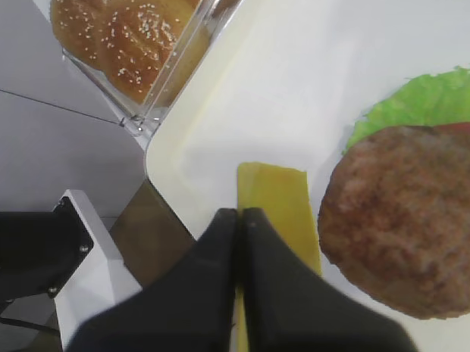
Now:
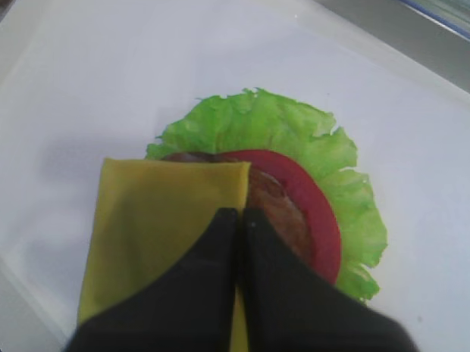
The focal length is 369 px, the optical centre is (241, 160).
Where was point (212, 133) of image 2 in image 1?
[420, 109]
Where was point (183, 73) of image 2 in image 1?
[381, 58]
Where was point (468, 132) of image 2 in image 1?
out of view
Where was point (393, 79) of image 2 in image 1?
out of view
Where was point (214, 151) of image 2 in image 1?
[425, 124]
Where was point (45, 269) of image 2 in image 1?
hidden
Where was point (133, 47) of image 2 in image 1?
[331, 40]
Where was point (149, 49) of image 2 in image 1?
[347, 40]
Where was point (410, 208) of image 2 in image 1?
out of view
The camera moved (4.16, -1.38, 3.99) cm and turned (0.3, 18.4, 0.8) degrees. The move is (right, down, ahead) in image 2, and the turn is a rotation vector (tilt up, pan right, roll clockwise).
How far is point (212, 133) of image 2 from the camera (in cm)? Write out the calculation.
Same point in image 1: (420, 109)
Lens distortion: small
With the camera's turn undone = (420, 109) rotated by (-0.3, -18.4, -0.8) degrees = (289, 114)
Disparity in x = 289 − 212 = 77 px
Pixels from centre = 289 − 241 = 48 px
Depth = (focal length × move right − pixels from centre × move ahead) ÷ disparity = (369 × 4.16 − 48 × 3.99) ÷ 77 = (1535.04 − 191.52) ÷ 77 = 1343.52 ÷ 77 = 17.4 cm
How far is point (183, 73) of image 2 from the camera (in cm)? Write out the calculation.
Same point in image 1: (381, 58)
Lens distortion: small
With the camera's turn undone = (381, 58) rotated by (-0.3, -18.4, -0.8) degrees = (255, 65)
Disparity in x = 255 − 183 = 72 px
Pixels from centre = 255 − 241 = 14 px
Depth = (focal length × move right − pixels from centre × move ahead) ÷ disparity = (369 × 4.16 − 14 × 3.99) ÷ 72 = (1535.04 − 55.86) ÷ 72 = 1479.18 ÷ 72 = 20.5 cm
